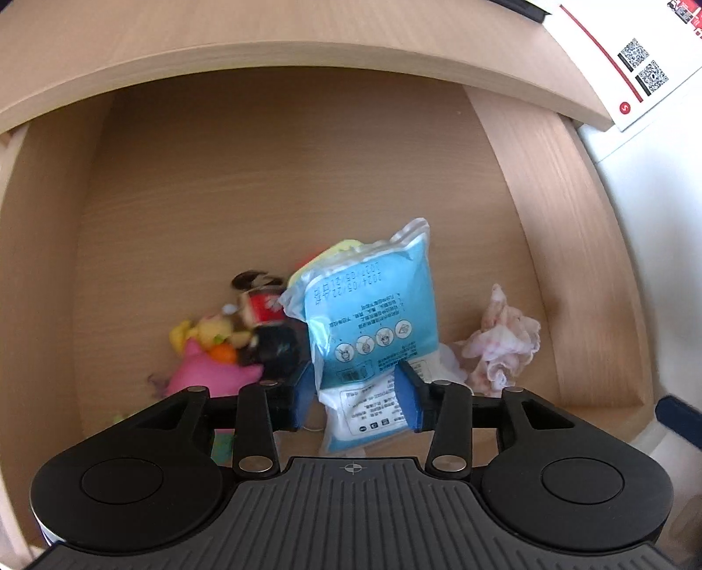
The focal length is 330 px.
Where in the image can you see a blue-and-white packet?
(373, 316)

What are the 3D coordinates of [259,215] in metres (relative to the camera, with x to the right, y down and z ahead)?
(-0.069, -0.053, 0.234)

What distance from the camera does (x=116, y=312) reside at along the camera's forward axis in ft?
0.633

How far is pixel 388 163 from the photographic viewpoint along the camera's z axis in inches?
10.49

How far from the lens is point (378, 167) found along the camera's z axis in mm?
264

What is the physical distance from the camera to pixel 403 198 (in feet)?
0.858

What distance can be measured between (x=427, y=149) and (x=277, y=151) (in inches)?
5.32

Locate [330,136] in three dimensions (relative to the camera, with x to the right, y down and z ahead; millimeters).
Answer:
(-18, -129, 261)

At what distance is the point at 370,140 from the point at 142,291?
221 mm

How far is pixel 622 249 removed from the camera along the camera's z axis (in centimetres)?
18.1

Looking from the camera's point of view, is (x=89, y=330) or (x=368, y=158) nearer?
(x=89, y=330)

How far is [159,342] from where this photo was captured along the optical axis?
0.192 m

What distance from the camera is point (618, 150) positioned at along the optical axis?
18.5 centimetres

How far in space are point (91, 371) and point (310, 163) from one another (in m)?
0.236

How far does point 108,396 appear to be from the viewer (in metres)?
0.174

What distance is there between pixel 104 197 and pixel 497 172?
359 millimetres

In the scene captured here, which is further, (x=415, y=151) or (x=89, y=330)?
(x=415, y=151)
